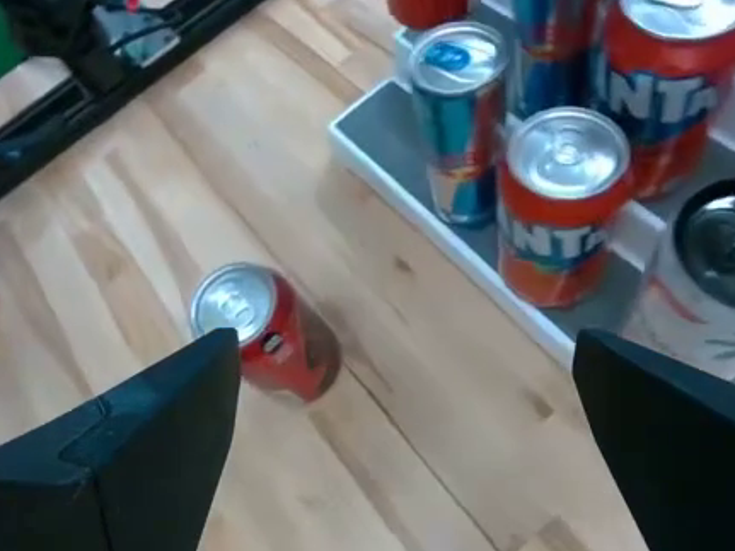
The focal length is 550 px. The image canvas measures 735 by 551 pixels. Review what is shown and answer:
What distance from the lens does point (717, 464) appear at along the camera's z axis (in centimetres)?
7.1

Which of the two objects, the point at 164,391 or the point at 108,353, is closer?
the point at 164,391

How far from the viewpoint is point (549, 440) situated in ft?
1.179

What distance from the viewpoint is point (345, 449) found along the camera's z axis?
0.389 m

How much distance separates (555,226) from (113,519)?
0.786ft

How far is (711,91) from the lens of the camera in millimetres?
248

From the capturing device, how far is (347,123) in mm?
464

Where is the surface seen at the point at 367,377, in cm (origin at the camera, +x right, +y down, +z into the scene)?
(0.0, 7.4, 40.7)

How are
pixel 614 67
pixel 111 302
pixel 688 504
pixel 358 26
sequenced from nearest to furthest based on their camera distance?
pixel 688 504, pixel 614 67, pixel 111 302, pixel 358 26

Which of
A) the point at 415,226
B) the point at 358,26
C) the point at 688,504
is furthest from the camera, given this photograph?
the point at 358,26

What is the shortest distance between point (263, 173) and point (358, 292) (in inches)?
6.23

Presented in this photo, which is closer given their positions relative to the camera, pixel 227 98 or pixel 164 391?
pixel 164 391

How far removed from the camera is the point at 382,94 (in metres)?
0.467

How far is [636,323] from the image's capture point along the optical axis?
9.99 inches

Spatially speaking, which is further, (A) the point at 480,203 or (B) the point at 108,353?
(B) the point at 108,353

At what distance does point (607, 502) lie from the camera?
13.28 inches

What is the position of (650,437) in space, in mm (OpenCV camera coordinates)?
(43, 25, 84)

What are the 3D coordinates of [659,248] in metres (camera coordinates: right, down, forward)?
(0.113, -0.011, 0.213)

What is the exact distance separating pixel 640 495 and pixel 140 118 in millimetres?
607

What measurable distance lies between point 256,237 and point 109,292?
14.3 cm

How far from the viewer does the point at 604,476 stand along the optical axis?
1.127 feet

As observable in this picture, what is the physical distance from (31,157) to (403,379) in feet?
1.507

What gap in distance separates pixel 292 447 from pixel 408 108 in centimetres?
27.9
